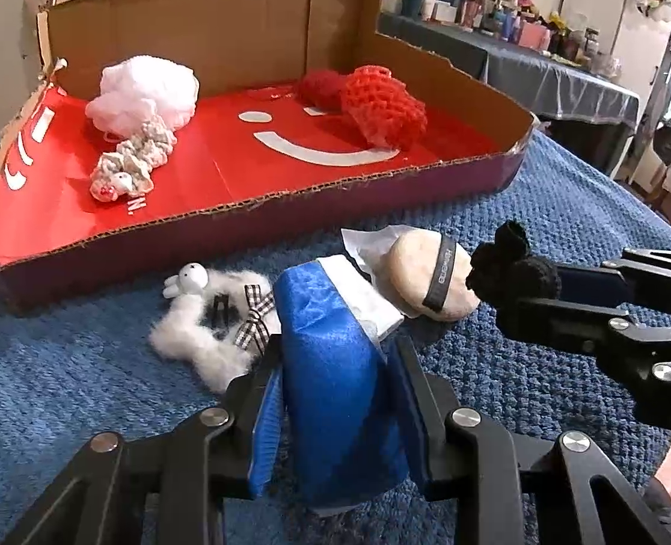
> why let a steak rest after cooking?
Resting helps the meat hold on to its juices when you cut it.
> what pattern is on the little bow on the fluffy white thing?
It has a black and white checked pattern.
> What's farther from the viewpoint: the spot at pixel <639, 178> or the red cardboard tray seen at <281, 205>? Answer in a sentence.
Between the spot at pixel <639, 178> and the red cardboard tray seen at <281, 205>, the more distant from the lens is the spot at pixel <639, 178>.
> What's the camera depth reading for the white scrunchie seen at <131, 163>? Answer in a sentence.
From the viewpoint of this photo, the white scrunchie seen at <131, 163> is 210 millimeters away.
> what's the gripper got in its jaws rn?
a blue and white packet-like item
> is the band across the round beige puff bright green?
no, it's black
